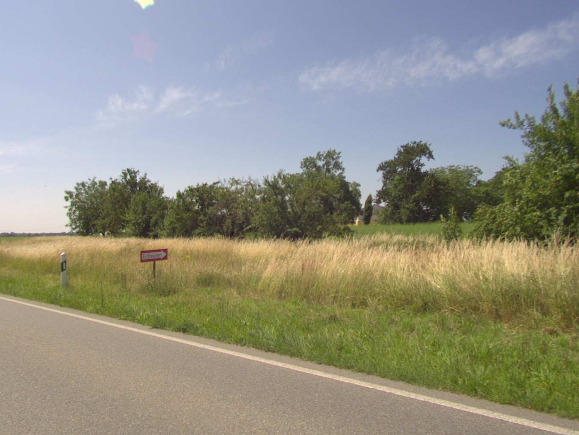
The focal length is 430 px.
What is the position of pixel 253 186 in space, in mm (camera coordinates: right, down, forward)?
(-2152, -1772, 24878)

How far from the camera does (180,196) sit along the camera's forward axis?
3052 centimetres

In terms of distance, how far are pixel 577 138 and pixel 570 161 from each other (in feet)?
1.98

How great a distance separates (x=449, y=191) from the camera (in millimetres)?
56883

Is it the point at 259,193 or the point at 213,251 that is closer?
the point at 213,251

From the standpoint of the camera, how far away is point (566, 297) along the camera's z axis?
6634mm

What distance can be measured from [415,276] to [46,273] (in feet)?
50.8

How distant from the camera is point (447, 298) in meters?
7.70

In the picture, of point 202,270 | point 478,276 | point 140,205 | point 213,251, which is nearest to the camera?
point 478,276

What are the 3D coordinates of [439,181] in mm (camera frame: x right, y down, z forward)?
(19004, -4449, 57090)

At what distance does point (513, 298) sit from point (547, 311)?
532 millimetres

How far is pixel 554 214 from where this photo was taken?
479 inches

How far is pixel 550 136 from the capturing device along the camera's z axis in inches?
505

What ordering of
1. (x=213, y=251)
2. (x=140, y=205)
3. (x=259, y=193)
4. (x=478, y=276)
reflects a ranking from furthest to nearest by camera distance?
(x=140, y=205), (x=259, y=193), (x=213, y=251), (x=478, y=276)

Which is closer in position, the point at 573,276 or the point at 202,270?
the point at 573,276

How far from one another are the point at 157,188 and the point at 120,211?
222 inches

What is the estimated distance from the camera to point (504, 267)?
881 cm

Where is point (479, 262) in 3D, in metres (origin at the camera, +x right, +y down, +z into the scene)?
(4.19, 0.98, 9.98)

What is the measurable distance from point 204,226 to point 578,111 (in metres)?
20.8

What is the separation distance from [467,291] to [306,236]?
55.5 feet

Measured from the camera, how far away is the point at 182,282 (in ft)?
36.9

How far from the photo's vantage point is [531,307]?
6966mm
